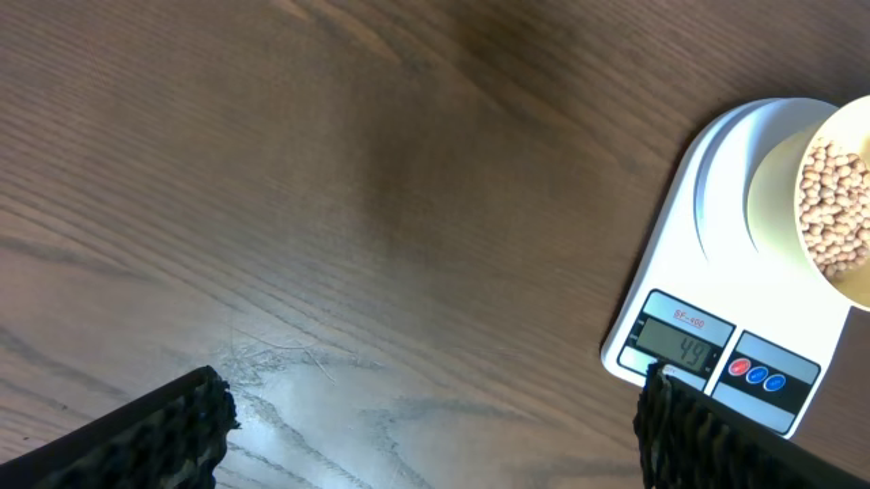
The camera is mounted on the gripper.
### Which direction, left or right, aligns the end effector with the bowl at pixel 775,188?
right

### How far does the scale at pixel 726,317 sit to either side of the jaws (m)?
0.189 m to the right

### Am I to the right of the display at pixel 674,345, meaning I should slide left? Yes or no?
no

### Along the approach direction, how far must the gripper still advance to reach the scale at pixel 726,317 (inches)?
6.6 in

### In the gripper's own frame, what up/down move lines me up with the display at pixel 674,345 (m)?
0.112 m down

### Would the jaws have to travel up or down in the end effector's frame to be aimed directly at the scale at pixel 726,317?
down

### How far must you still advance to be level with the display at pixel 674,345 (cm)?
15.7 cm

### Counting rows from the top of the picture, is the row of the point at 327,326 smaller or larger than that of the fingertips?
smaller

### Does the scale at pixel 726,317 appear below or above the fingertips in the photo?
above

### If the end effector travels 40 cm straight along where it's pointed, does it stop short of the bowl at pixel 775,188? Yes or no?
no

